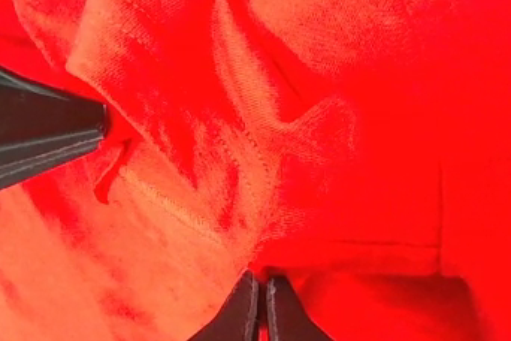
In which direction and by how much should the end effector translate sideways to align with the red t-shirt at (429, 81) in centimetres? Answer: Right: 3.5 centimeters
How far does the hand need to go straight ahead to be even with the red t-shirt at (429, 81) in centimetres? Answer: 1.8 centimeters
